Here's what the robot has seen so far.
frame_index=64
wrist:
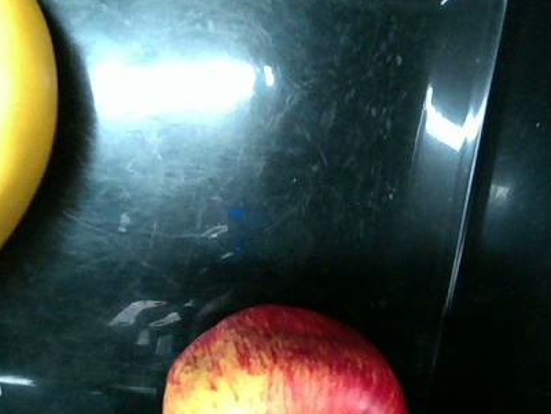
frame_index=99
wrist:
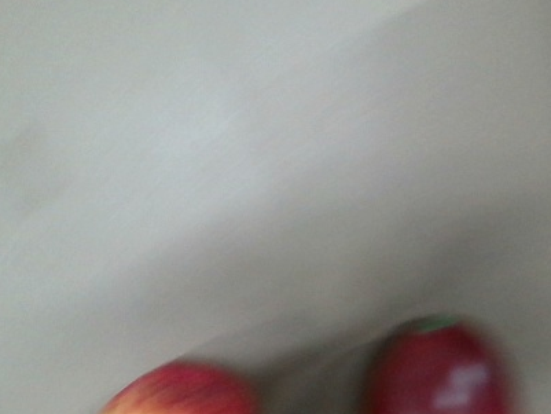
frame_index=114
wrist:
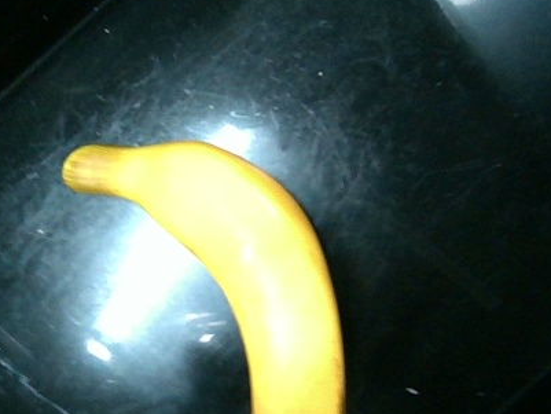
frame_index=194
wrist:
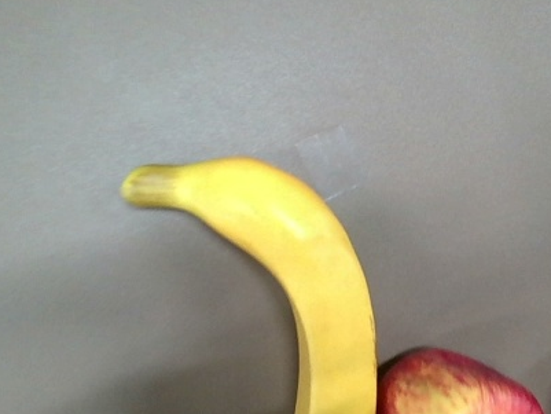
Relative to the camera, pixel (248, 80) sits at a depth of 25cm.
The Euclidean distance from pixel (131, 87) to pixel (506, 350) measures 22cm.
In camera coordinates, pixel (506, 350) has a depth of 27cm.
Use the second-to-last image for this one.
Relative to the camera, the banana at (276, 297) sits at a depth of 17cm.
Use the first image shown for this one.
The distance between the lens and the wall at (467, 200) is 18cm.
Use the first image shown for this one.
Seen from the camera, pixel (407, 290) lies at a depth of 18cm.
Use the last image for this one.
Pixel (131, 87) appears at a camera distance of 24cm.
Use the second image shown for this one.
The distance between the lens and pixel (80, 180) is 23cm.
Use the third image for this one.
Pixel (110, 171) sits 19cm from the camera.
